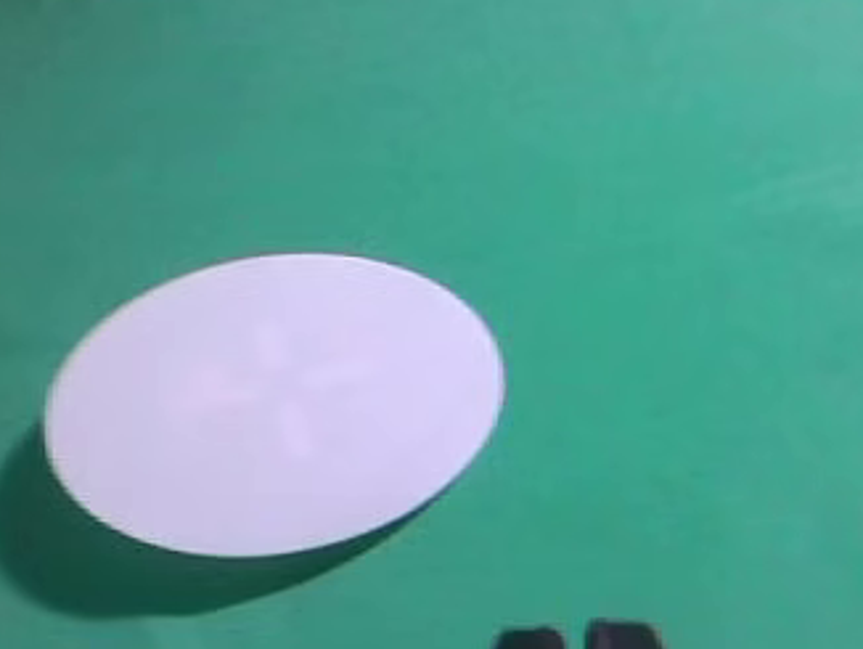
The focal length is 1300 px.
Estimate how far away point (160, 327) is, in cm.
37.3
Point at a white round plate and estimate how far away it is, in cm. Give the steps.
Position in the image: (281, 401)
Edge pixels: (48, 405), (499, 405)
Size in pixels = 499 − 48 = 451 px
Actual size ≈ 12.1 cm
Depth = focal length × actual size / size in pixels = 1300 × 12.1 / 451 = 34.9 cm
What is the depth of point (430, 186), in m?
0.437
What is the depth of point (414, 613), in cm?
29.7
